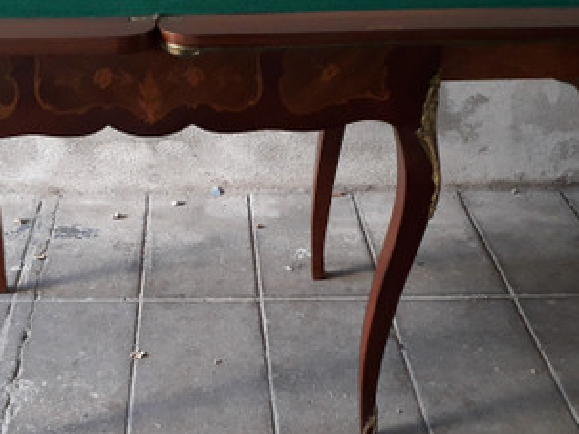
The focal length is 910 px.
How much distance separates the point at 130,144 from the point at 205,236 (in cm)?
40

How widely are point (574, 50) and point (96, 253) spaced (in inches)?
58.2

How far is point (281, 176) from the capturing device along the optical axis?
9.51 feet

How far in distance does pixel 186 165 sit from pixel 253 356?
35.0 inches

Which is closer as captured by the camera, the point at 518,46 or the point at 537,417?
the point at 518,46

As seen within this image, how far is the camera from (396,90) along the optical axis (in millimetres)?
1497

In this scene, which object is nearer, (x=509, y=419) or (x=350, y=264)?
(x=509, y=419)

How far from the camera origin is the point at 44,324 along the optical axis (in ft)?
7.26

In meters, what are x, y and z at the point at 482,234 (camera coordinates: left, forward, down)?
(-0.56, 2.71, 0.05)

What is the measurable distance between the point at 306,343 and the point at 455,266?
0.56m

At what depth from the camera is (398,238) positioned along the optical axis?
166 cm

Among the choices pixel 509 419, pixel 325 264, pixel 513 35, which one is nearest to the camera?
pixel 513 35

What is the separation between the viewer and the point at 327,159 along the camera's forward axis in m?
2.31

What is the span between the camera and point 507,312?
236 centimetres

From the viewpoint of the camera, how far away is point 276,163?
2.88m

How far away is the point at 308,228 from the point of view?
271cm

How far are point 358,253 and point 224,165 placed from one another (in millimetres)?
545

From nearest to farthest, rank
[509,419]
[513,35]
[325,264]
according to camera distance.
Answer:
1. [513,35]
2. [509,419]
3. [325,264]

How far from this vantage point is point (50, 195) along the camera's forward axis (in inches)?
112

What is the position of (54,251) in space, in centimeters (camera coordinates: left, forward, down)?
(67, 254, 10)

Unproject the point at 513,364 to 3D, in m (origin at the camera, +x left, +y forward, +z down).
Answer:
(-0.52, 2.17, 0.35)

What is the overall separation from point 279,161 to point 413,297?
2.33ft
